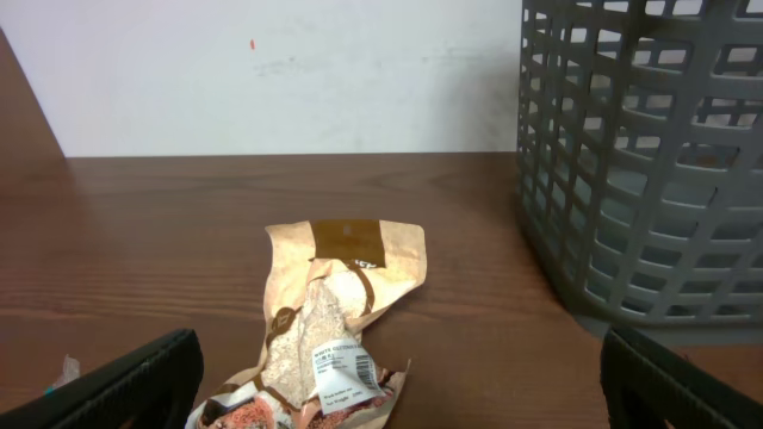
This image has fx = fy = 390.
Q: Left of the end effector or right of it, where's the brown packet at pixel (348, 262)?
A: left
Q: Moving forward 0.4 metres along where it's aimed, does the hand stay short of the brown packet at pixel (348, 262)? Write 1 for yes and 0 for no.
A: 0
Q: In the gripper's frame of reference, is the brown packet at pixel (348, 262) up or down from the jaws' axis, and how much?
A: down 0.112 metres
